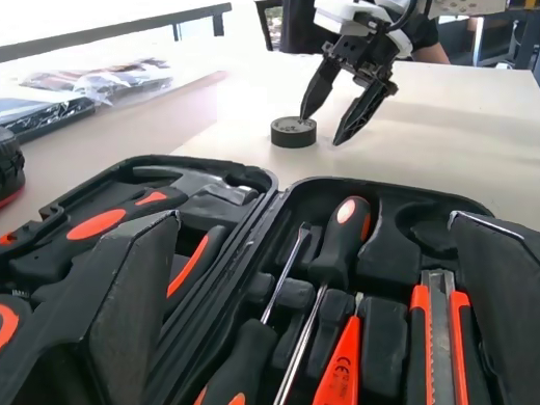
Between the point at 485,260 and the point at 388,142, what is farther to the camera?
the point at 388,142

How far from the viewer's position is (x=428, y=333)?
0.18m

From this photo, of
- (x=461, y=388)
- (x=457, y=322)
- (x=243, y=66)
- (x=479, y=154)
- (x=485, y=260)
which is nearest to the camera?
(x=485, y=260)

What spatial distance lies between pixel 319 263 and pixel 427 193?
0.11m

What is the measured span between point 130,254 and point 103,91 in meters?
0.54

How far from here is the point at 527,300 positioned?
70mm

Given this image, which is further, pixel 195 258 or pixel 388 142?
pixel 388 142

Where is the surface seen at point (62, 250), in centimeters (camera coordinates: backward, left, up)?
(-23.7, 11.9, -2.8)

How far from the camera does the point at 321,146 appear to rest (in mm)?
421

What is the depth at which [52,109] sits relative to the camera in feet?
1.58

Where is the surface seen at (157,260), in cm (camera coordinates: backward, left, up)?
(-8.7, 2.4, -1.2)

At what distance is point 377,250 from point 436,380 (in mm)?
81

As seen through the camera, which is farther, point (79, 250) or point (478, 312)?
point (79, 250)

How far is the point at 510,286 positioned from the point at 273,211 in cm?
19.7

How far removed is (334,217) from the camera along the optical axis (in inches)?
10.33

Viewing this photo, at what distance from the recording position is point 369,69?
14.69 inches

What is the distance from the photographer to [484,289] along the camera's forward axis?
84mm

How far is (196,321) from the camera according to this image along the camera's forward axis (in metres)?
0.19

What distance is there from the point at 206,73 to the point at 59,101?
0.25 meters

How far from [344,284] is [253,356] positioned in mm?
66

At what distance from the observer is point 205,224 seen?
264 mm

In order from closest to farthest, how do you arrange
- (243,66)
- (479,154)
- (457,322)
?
1. (457,322)
2. (479,154)
3. (243,66)

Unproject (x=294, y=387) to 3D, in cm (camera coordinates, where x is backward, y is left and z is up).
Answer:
(-16.9, -1.0, -7.7)
